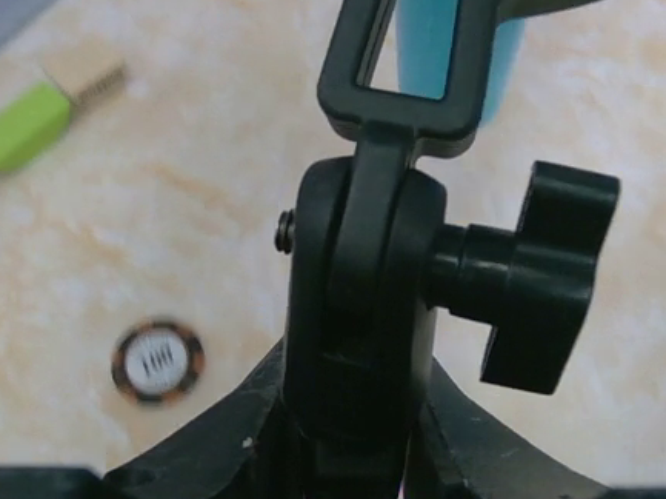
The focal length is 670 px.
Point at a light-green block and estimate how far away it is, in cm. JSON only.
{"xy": [20, 131], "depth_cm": 33.5}
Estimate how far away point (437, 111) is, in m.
0.094
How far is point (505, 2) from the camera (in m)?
0.101
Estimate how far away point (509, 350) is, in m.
0.090
